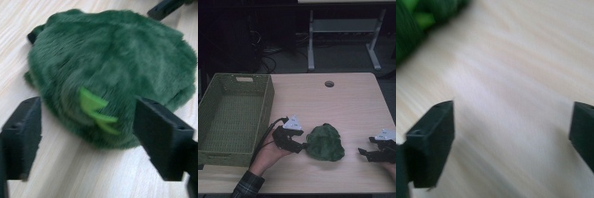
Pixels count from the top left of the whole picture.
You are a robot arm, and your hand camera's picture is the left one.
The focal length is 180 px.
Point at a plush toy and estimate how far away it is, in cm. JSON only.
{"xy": [116, 69], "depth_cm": 12.9}
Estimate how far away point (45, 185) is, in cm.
14.9
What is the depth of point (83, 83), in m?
0.127
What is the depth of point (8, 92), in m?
0.189
